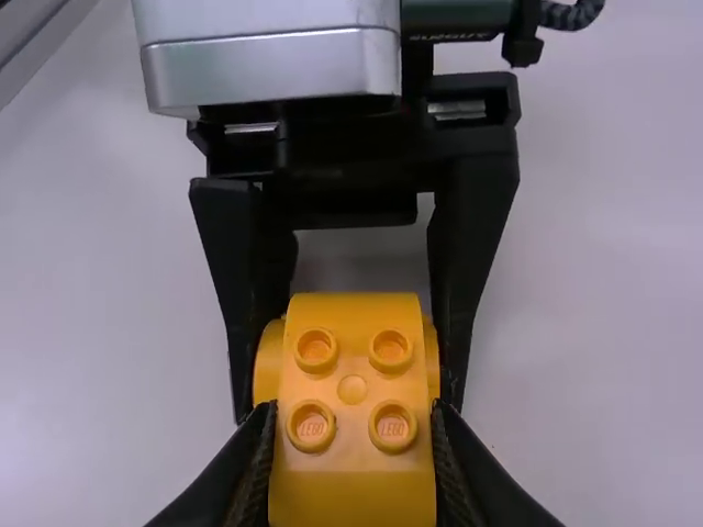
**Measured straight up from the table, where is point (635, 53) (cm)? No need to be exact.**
0

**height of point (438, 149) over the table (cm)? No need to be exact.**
7

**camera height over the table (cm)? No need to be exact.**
15

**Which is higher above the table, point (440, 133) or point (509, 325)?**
point (440, 133)

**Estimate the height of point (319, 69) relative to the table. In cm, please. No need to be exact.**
11

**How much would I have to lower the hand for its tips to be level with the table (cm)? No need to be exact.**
5

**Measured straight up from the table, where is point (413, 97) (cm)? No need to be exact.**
8

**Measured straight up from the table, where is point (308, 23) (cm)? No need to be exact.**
12

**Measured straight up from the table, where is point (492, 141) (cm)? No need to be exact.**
7

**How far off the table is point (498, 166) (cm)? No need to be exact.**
7

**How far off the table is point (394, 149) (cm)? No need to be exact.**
7

